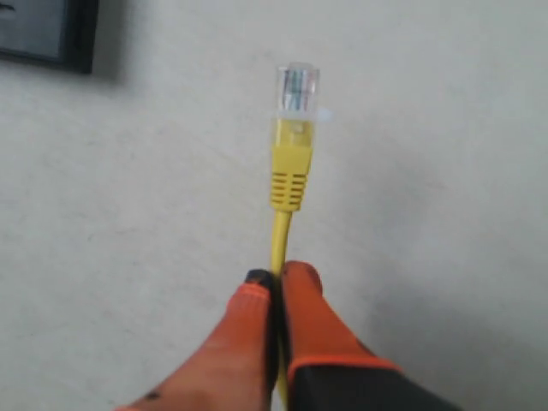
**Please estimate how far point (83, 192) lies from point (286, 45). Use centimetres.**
Around 9.9 centimeters

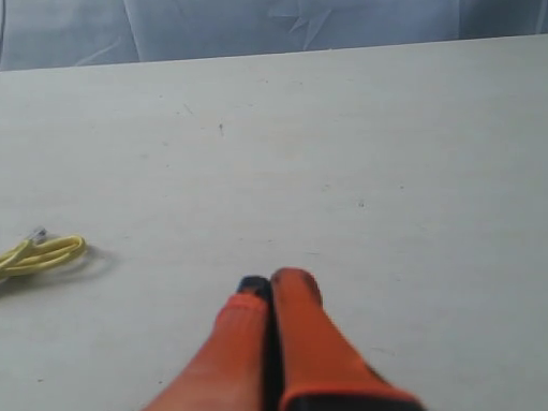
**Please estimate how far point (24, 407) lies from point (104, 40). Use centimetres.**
Around 61.0 centimeters

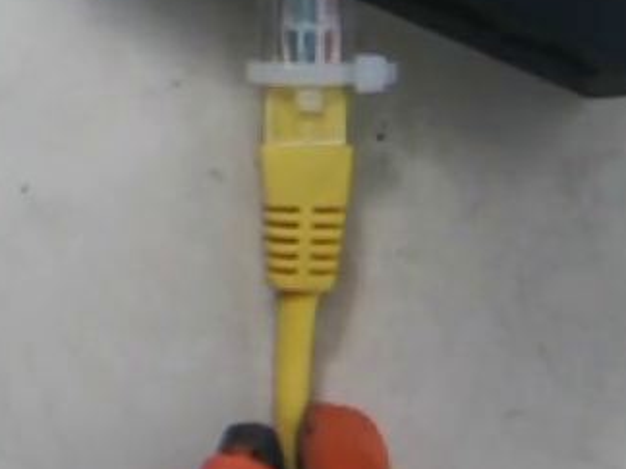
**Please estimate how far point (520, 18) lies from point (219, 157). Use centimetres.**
Around 4.4 centimeters

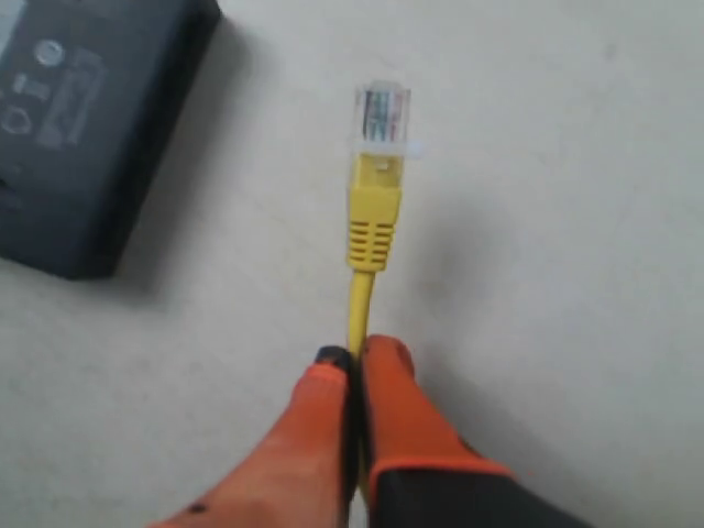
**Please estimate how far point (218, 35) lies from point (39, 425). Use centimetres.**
Around 11.6 centimeters

